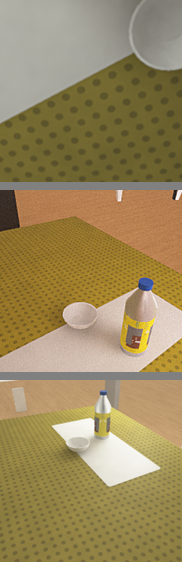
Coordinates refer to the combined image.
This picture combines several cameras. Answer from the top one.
Please report the distance between the lens and the bowl located at column 175, row 26. Tell me briefly. Depth: 18.1 inches.
Tell me the distance between the bowl located at column 175, row 26 and the point at column 161, row 150. Tell me briefly. Straight line: 7.1 inches.
I need the actual distance from the point at column 147, row 174 to the point at column 73, row 39, not the on-screen one. Tell me briefly. About 9.2 inches, straight-line.
